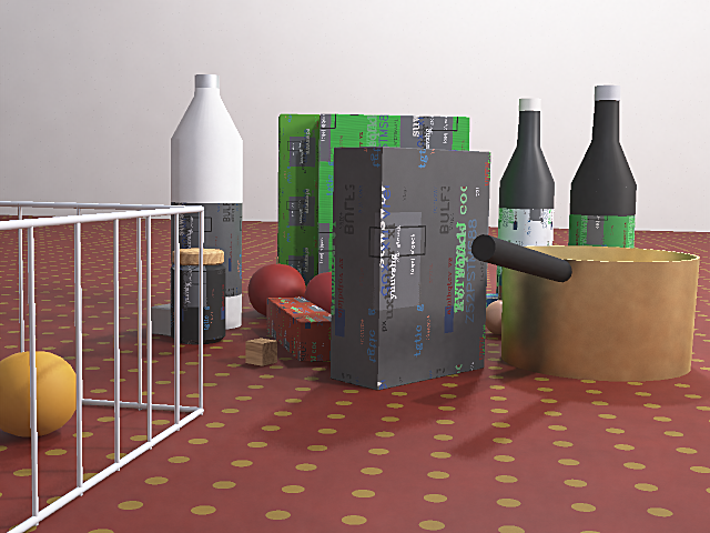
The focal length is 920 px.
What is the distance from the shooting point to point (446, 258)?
87.1 cm

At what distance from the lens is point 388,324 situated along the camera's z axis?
2.701ft

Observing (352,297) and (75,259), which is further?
(352,297)

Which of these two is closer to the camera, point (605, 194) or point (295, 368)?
point (295, 368)

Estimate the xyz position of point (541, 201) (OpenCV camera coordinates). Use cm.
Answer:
(25.5, -8.8, 124.7)

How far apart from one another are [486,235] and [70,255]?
5.000ft

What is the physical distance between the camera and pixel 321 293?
45.27 inches

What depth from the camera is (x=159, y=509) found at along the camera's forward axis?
523 mm

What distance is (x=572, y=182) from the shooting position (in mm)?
1087

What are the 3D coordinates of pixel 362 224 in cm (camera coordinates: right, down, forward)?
(0.6, -3.7, 82.3)

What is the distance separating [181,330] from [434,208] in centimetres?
34.1

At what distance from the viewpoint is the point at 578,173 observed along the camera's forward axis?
3.550 ft

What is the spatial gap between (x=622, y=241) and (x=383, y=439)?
51.2 centimetres

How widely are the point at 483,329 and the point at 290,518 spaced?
44.5 cm

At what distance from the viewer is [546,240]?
1.258 meters

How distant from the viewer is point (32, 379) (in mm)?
487

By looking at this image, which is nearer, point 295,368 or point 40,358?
point 40,358
